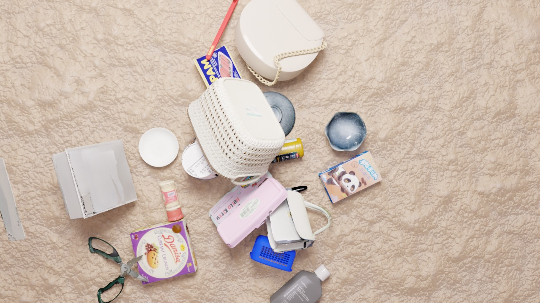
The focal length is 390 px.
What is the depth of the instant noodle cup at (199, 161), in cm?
98.9
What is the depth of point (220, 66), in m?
0.986
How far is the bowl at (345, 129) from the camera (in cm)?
103.6
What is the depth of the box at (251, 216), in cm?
99.6
